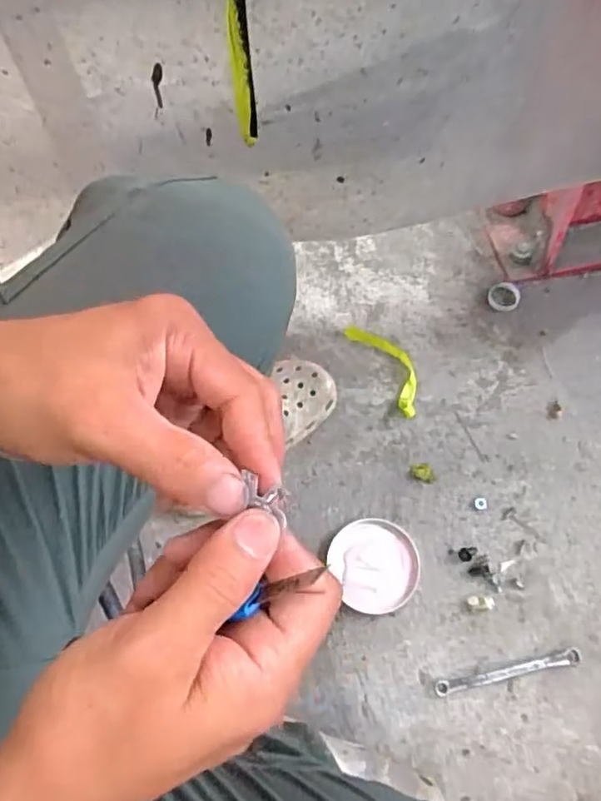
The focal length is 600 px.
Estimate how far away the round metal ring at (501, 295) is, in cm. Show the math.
Opposite edges: (486, 297), (521, 297)
Actual size ≈ 4.9 cm
Apparent size = 521 − 486 = 35 px
Depth = focal length × actual size ÷ apparent size = 600 × 4.9 ÷ 35 = 84.0 cm
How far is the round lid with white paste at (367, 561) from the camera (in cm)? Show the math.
Opposite edges: (372, 518), (373, 616)
Actual size ≈ 11.5 cm
Apparent size = √((373 − 372)² + (616 − 518)²) = 98 px
Depth = focal length × actual size ÷ apparent size = 600 × 11.5 ÷ 98 = 70.4 cm
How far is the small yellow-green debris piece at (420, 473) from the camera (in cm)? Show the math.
Opposite edges: (409, 473), (435, 474)
Actual size ≈ 3.3 cm
Apparent size = √((435 − 409)² + (474 − 473)²) = 26 px
Depth = focal length × actual size ÷ apparent size = 600 × 3.3 ÷ 26 = 76.2 cm
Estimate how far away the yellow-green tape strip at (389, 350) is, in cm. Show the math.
Opposite edges: (348, 326), (414, 417)
Actual size ≈ 15.2 cm
Apparent size = √((414 − 348)² + (417 − 326)²) = 112 px
Depth = focal length × actual size ÷ apparent size = 600 × 15.2 ÷ 112 = 81.4 cm
